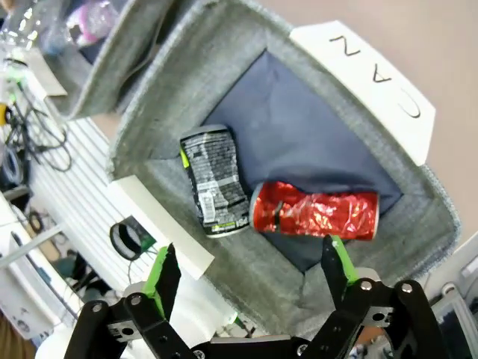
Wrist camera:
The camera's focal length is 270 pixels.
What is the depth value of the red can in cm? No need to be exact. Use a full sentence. The red can appears at a camera distance of 27 cm.
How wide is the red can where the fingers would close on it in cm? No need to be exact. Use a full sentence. To fit around the red can, the fingers should spread 4 cm.
